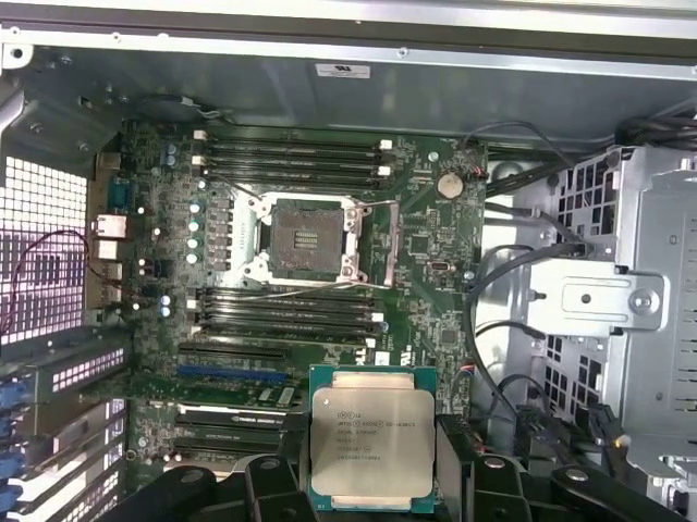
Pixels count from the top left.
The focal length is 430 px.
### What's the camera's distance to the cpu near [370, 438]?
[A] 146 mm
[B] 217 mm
A

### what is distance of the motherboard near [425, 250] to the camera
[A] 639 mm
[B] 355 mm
B

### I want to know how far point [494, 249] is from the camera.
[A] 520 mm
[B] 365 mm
B

